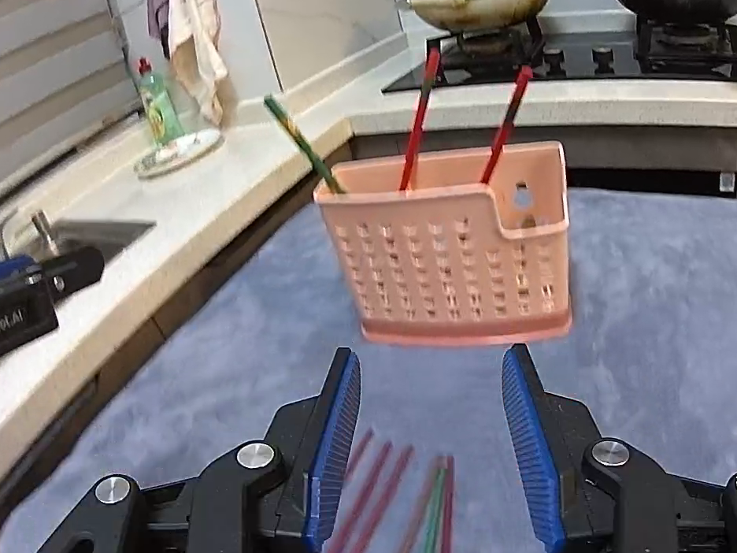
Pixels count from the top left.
Q: Express, in the camera's frame, the shift needed to bring the green chopstick at 329,176 to the location of the pink perforated plastic holder at 451,261: left/right, up/down, forward/back.
a: right by 0.097 meters, up by 0.067 meters and back by 0.019 meters
b: right by 0.097 meters, down by 0.067 meters and back by 0.019 meters
c: left by 0.097 meters, up by 0.067 meters and back by 0.019 meters
d: left by 0.097 meters, down by 0.067 meters and back by 0.019 meters
A: b: right by 0.097 meters, down by 0.067 meters and back by 0.019 meters
Q: Is the pink perforated plastic holder at 451,261 too wide for a parallel gripper with a 0.3 meters stroke?
a: No
b: Yes
A: a: No
